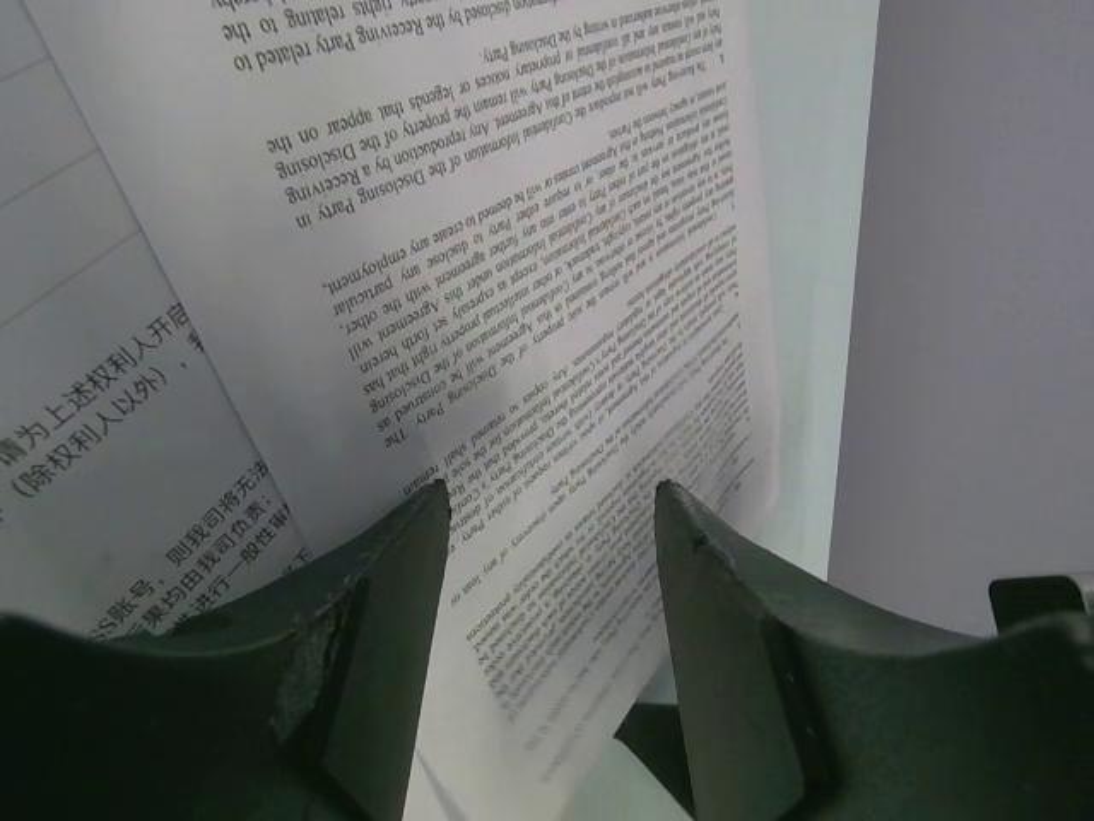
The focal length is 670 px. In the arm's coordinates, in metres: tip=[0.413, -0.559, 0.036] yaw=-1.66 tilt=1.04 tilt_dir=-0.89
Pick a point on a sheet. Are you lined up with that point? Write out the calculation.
Sheet: at (457, 231)
Going straight down, the gripper lands at: (476, 477)
Offset right in the picture ≈ -0.004 m
Offset up in the picture ≈ 0.058 m
Picture right, in the arm's axes = (cos(yaw), sin(yaw)) = (cos(-1.66), sin(-1.66)) = (-0.089, -0.996)
Picture up, in the arm's axes = (-sin(yaw), cos(yaw)) = (0.996, -0.089)
Move = offset right × picture right + offset up × picture up = -0.004 × (-0.089, -0.996) + 0.058 × (0.996, -0.089) = (0.058, -0.001) m
New position = tip + move = (0.413, -0.559) + (0.058, -0.001) = (0.471, -0.560) m
Length of the move = √(0.058² + (-0.001)²) = 0.058 m
Lined up (within 0.02 m)? 0.058 ≥ 0.02, so no
